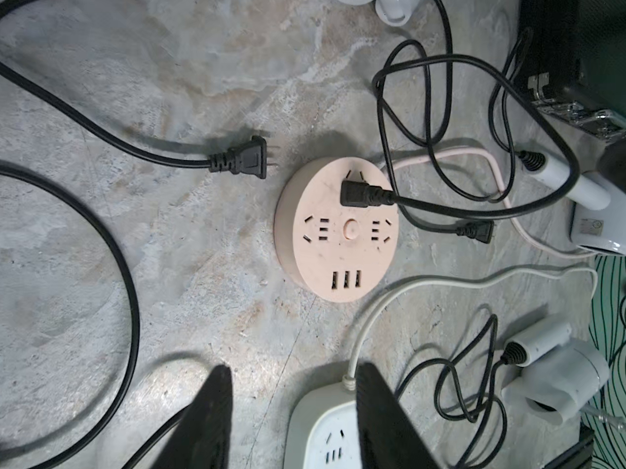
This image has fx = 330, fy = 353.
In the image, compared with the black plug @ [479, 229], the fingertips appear lower.
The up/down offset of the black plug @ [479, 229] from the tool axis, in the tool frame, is 122 mm down.
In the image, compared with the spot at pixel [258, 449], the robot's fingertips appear higher.
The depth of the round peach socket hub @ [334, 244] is 254 mm.
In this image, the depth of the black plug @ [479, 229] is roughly 377 mm.
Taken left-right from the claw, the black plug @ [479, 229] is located 212 mm to the right.
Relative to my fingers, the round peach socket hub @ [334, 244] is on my right.
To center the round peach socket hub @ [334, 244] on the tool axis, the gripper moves 31 mm to the right and 63 mm down.
